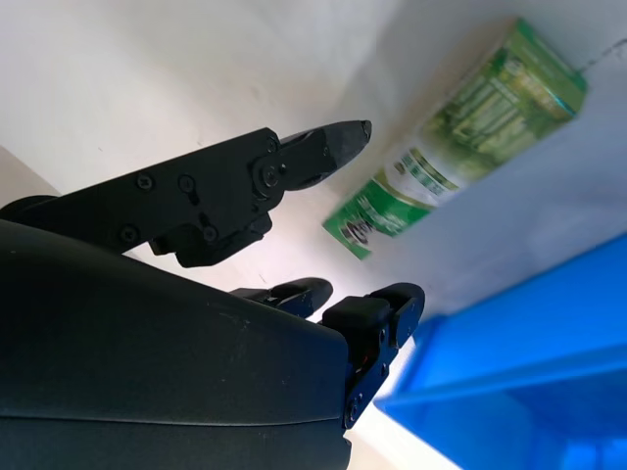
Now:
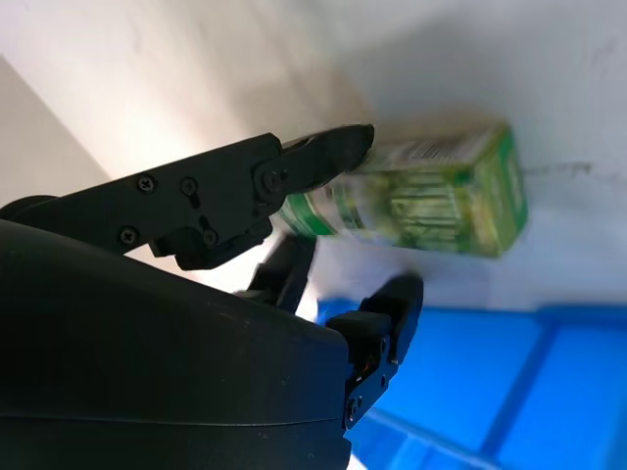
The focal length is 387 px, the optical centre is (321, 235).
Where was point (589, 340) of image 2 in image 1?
out of view
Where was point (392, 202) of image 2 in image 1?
[455, 132]
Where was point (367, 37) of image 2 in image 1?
[389, 25]
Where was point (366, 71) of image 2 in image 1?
[396, 54]
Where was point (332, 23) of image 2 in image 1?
[357, 29]
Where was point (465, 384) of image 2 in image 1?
[593, 300]
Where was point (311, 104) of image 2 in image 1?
[355, 109]
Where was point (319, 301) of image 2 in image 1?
hidden
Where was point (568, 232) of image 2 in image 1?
out of view
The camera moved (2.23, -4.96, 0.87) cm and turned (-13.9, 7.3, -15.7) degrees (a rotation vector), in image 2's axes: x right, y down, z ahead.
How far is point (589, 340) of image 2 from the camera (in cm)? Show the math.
In image 1: out of view, so can't triangulate
Depth ≈ 14.7 cm
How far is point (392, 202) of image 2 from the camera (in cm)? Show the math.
In image 1: (455, 132)
Lens distortion: small
Corrected for the turn = (455, 132) rotated by (13.9, -7.3, 15.7) degrees = (448, 67)
Disparity in y = 67 − 202 = -135 px
Pixels from centre = 67 − 235 = -168 px
Depth = (focal length × move down − pixels from centre × move ahead) ÷ disparity = (387 × (-4.96) − (-168) × 0.87) ÷ (-135) = (-1919.52 − (-146.16)) ÷ (-135) = -1773.36 ÷ (-135) = 13.1 cm
